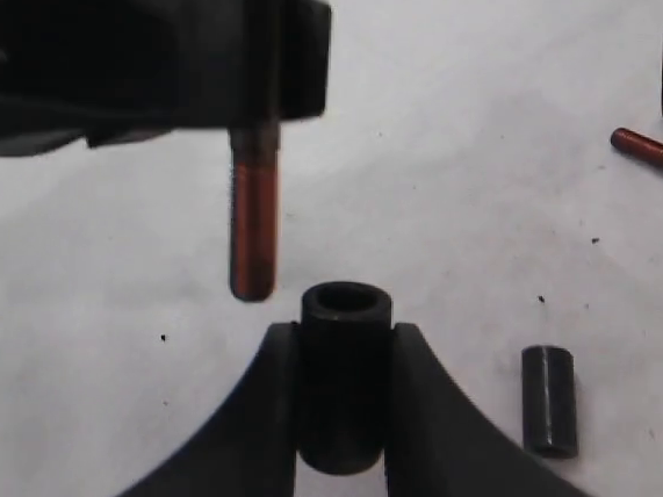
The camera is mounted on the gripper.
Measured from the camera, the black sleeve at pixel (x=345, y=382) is 105 mm away.
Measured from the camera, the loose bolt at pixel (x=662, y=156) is 238 mm away.
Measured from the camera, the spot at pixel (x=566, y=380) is 204 mm away.
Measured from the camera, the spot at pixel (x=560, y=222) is 245 mm away.
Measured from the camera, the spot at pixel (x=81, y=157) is 410 mm away.
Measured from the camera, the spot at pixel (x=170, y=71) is 87 mm away.
